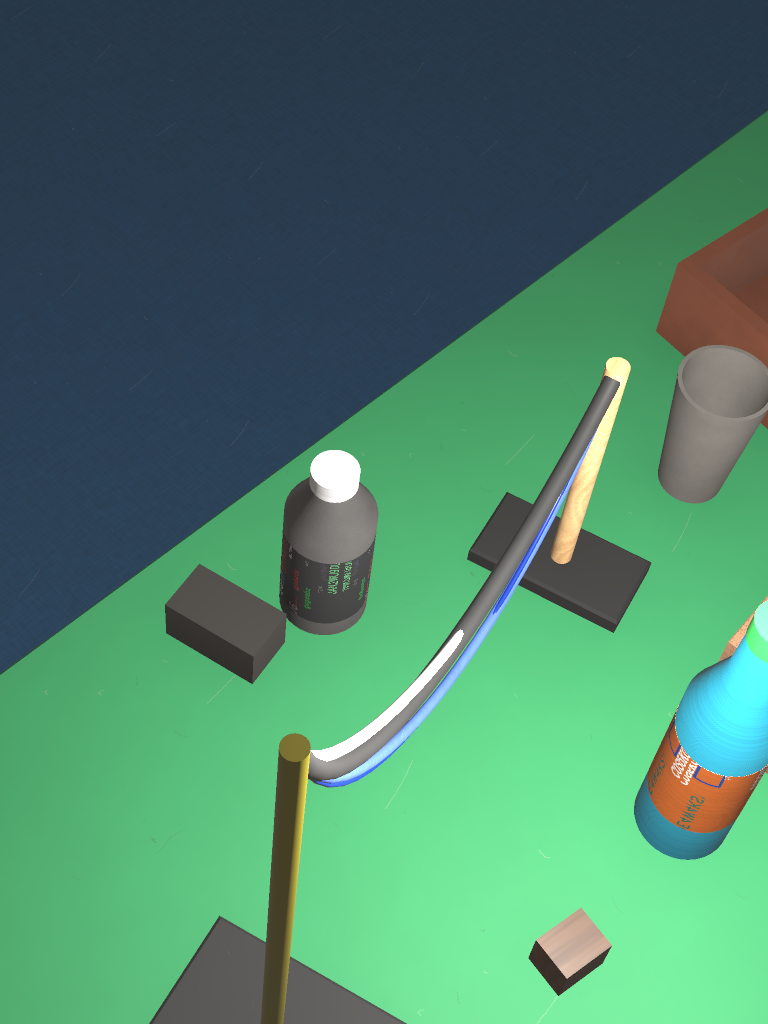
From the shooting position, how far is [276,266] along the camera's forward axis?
2.12 meters

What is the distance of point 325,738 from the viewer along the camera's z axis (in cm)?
105.9

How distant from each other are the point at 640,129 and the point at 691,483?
4.172 feet

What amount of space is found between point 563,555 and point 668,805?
20.2 cm

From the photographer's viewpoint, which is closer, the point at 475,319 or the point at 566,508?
the point at 566,508

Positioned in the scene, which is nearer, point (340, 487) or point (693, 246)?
point (340, 487)

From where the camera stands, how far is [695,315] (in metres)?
1.23

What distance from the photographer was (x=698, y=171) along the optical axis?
1387 mm

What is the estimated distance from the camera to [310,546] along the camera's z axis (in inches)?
40.21

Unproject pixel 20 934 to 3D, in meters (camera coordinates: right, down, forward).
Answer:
(-0.210, 0.245, 0.970)

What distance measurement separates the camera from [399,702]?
815mm

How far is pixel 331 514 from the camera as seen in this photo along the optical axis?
1010mm

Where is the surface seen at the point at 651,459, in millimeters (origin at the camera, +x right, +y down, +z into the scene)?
(193, -38, 1209)

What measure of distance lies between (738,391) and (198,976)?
532 mm

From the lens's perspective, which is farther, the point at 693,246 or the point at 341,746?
the point at 693,246

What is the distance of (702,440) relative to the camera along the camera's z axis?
1.12 meters

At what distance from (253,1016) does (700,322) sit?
0.60 meters
